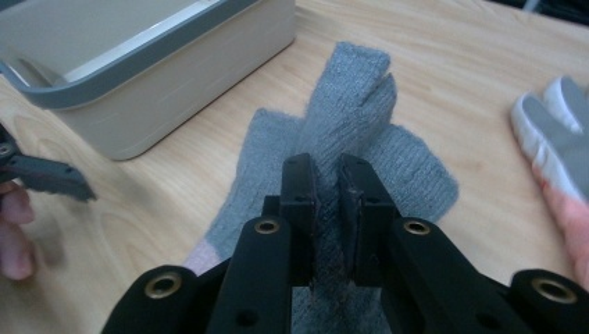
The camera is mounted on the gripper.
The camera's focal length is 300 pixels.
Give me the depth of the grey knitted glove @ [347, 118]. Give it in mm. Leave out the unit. 116
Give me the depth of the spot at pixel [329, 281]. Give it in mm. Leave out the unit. 91
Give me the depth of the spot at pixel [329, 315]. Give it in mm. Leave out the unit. 87
